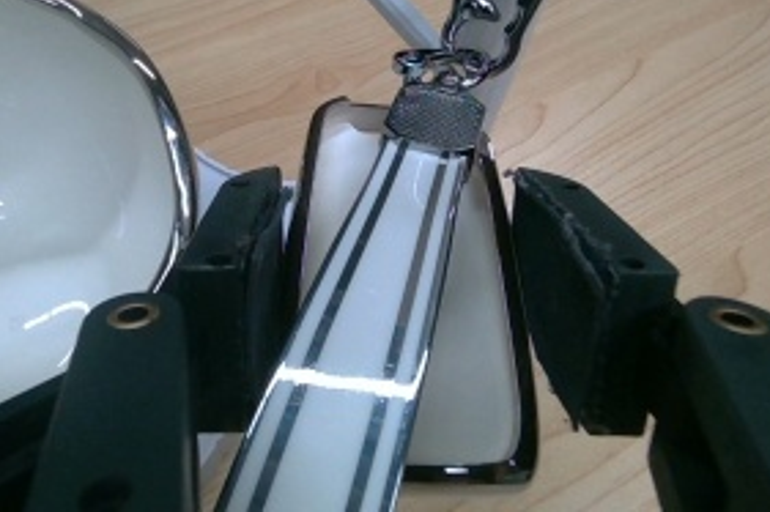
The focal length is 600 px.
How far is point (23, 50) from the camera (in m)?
0.159
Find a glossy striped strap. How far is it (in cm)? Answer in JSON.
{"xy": [324, 444], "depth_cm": 6.2}
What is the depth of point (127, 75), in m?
0.151
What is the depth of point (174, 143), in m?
0.144
